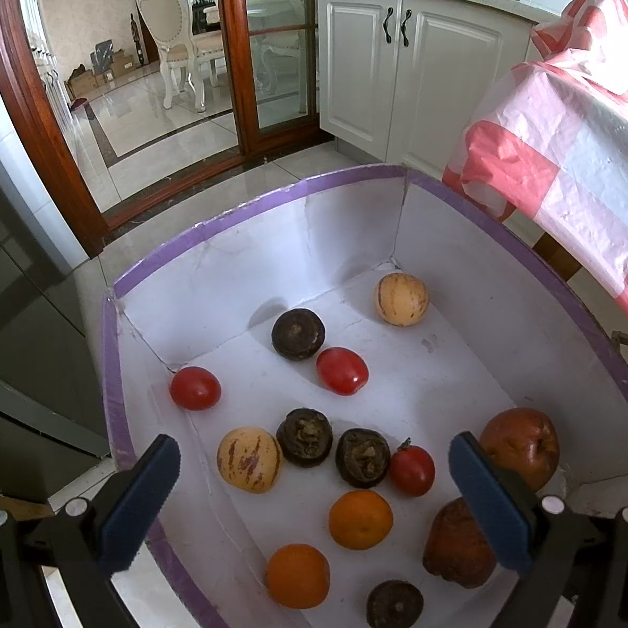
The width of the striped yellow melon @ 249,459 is 4.3 cm.
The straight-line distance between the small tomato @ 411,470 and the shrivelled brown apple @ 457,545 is 6.3 cm.
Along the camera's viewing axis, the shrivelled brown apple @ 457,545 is 16.0 cm out.
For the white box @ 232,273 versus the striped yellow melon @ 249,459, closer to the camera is the striped yellow melon.
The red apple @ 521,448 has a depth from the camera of 17.8 cm.
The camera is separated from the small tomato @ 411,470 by 20.4 cm.
